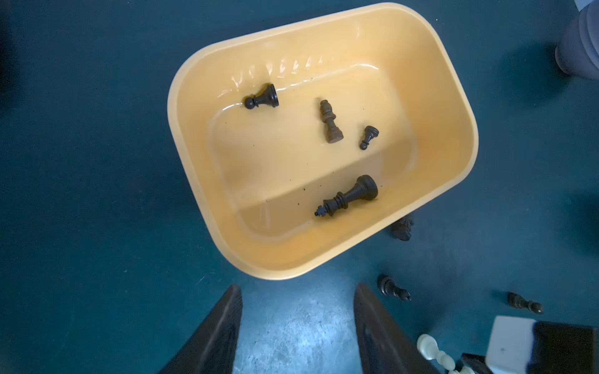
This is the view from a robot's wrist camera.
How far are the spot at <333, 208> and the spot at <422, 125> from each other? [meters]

0.130 meters

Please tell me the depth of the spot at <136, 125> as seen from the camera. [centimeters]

18.8 centimeters

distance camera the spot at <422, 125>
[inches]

8.9 inches

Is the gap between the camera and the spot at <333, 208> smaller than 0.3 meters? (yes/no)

yes

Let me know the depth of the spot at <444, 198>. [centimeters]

25.1 centimeters

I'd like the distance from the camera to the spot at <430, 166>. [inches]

8.7 inches

